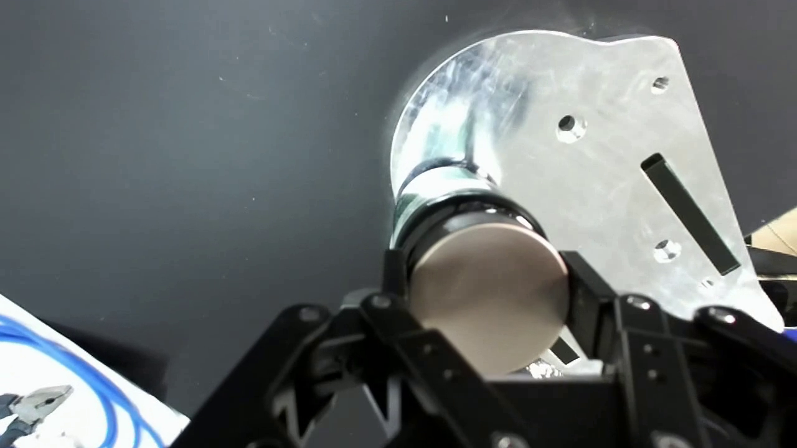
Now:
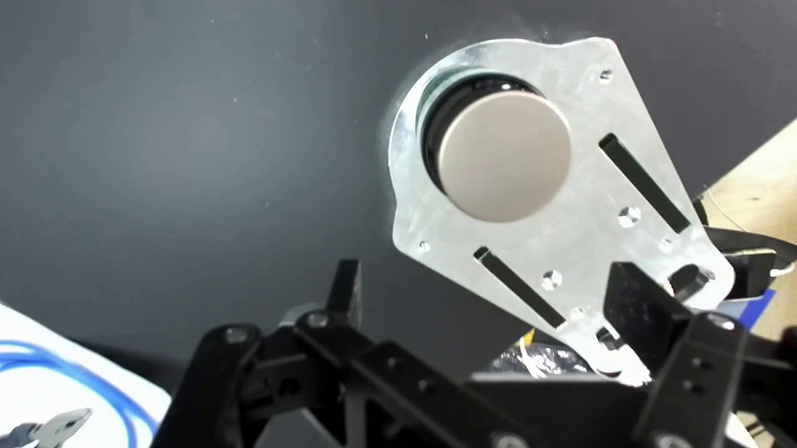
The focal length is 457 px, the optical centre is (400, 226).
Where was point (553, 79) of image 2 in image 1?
[594, 84]
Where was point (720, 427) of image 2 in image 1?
on the gripper
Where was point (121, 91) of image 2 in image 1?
[92, 60]
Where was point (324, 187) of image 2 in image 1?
[317, 185]
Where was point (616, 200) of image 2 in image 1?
[653, 230]
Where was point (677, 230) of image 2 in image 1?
[723, 271]
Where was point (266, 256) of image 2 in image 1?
[250, 253]
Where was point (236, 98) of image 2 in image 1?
[220, 77]
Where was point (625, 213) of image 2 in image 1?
[663, 246]
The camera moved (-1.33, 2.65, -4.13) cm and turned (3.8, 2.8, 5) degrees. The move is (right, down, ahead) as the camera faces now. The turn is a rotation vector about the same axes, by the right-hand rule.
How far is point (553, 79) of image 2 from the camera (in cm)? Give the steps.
In image 1: (594, 84)
Lens distortion: small
Without the rotation = (594, 84) rotated by (-3.8, -2.8, -5) degrees = (554, 104)
Disparity in y = 104 - 79 = 25 px
Pixels from centre = 104 - 226 = -122 px
Depth = (focal length * move down - pixels from centre * move ahead) / disparity = (457 * 2.65 - (-122) * (-4.13)) / 25 = (1211.05 - 503.86) / 25 = 707.19 / 25 = 28.3 cm
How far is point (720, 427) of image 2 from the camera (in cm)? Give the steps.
In image 1: it moves with the camera, so can't triangulate
Depth by eye ~ 7.3 cm
